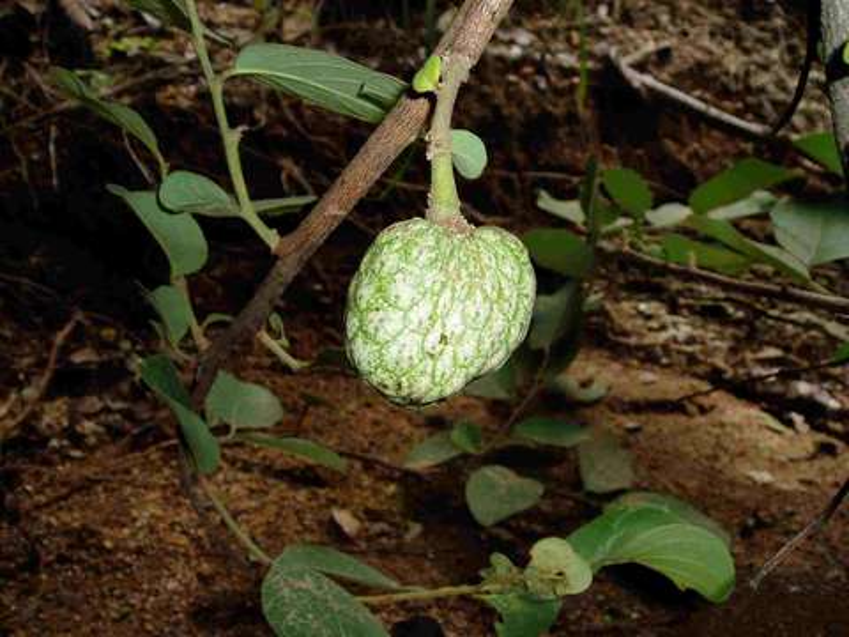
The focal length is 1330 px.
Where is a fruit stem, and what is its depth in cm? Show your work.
Pixel: (443, 144)
Opposite edges: (441, 223), (450, 53)
Size in the image = √((450 - 441)² + (223 - 53)²) = 170 px
Physical size ≈ 5.1 cm
Distance from the camera = focal length · physical size / size in the image = 1330 · 5.1 / 170 = 39.9 cm
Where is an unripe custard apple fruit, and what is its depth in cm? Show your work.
Pixel: (437, 308)
Opposite edges: (358, 368), (522, 245)
Size in the image = √((522 - 358)² + (368 - 245)²) = 205 px
Physical size ≈ 6.6 cm
Distance from the camera = focal length · physical size / size in the image = 1330 · 6.6 / 205 = 42.8 cm
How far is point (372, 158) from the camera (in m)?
0.43
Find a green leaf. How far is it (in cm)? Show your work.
Pixel: (321, 80)
Opposite edges: (237, 57), (397, 99)
Size in the image = √((397 - 237)² + (99 - 57)²) = 165 px
Physical size ≈ 5.9 cm
Distance from the camera = focal length · physical size / size in the image = 1330 · 5.9 / 165 = 47.6 cm
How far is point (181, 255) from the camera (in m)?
0.62
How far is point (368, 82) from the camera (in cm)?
45.9
